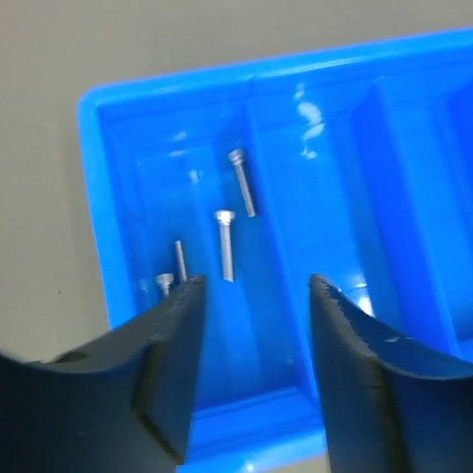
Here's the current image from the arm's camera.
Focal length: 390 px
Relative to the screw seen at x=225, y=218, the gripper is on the right.
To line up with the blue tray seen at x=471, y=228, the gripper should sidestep right.
